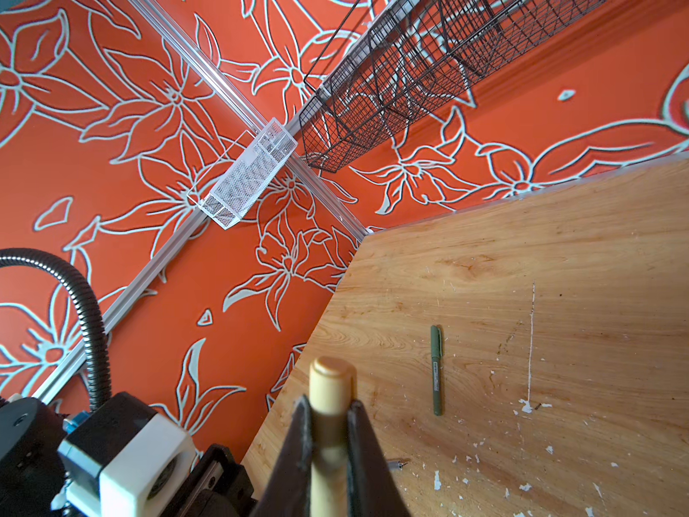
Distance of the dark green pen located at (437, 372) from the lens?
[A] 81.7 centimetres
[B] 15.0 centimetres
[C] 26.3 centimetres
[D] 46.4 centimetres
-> [D] 46.4 centimetres
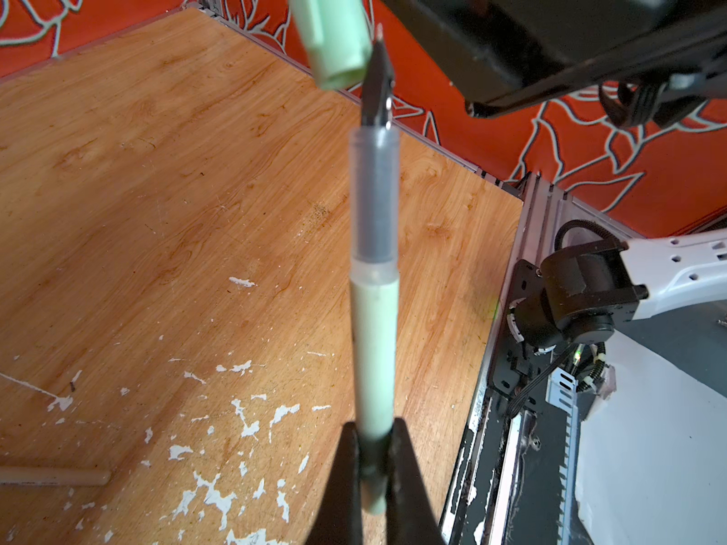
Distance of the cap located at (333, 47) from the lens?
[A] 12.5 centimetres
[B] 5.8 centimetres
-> [B] 5.8 centimetres
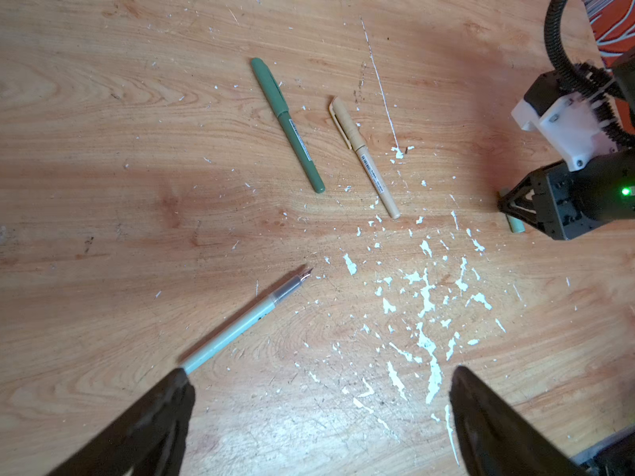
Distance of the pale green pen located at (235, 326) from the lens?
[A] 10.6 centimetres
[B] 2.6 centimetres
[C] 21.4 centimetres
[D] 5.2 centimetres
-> [C] 21.4 centimetres
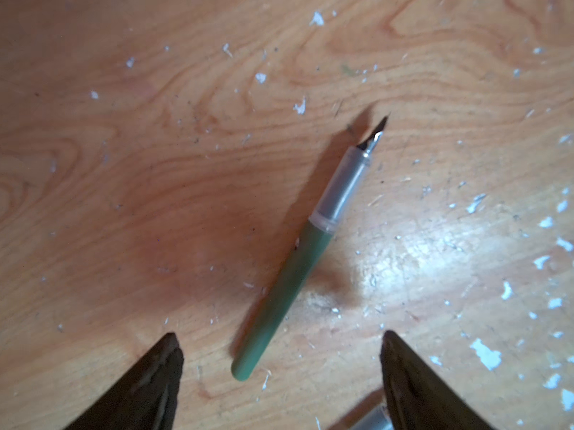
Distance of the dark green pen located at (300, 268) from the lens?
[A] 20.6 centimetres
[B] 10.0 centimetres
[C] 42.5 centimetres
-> [B] 10.0 centimetres
